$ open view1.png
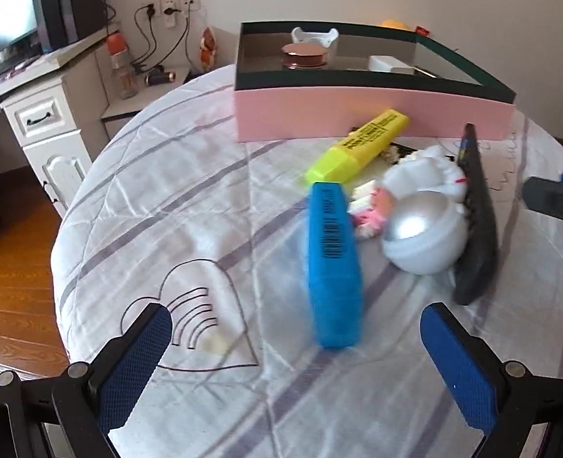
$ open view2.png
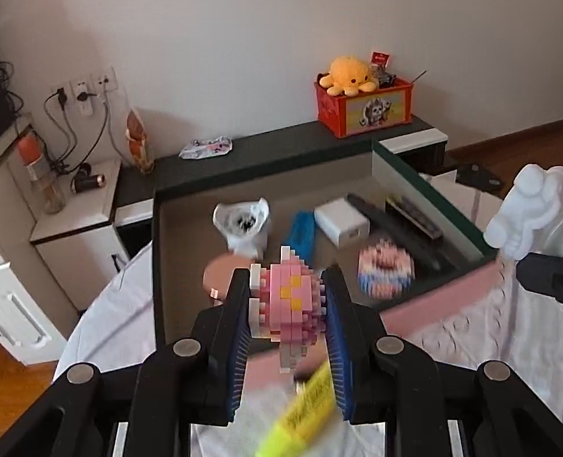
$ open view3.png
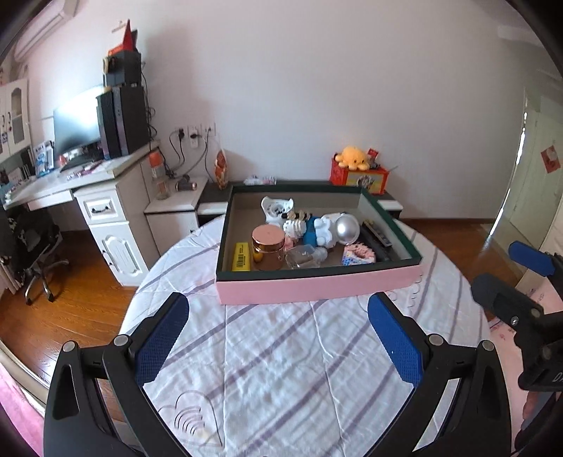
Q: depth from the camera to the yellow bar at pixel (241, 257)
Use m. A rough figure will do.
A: 0.32 metres.
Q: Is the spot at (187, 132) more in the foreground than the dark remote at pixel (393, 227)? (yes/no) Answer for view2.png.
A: No.
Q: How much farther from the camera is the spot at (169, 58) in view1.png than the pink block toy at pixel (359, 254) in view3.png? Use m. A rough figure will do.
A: 0.82 metres.
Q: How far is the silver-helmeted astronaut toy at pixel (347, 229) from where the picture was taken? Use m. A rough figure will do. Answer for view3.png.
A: 0.32 metres.
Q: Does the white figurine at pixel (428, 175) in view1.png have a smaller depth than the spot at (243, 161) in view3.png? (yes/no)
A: Yes.
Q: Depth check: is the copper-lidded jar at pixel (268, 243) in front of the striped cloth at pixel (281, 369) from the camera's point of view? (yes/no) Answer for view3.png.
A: No.
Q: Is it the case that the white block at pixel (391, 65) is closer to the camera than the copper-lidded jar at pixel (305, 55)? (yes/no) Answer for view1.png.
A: No.
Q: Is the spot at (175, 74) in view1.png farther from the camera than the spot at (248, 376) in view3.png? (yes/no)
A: Yes.
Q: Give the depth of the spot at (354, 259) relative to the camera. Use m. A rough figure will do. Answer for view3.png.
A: 0.30 metres.
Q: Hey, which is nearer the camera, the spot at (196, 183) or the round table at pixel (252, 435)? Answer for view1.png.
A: The round table at pixel (252, 435).
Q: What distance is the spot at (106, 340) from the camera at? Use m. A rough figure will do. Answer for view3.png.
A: 0.78 metres.
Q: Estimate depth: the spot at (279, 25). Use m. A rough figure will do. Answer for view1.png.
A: 0.36 metres.
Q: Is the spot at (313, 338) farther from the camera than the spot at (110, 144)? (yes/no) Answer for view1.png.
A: No.
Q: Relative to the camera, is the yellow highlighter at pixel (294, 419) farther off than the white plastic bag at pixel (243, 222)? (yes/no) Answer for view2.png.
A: No.
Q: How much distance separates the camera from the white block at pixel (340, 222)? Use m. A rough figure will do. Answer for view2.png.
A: 0.36 metres.
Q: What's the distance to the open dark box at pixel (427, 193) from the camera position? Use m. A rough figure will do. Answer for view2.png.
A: 0.35 metres.
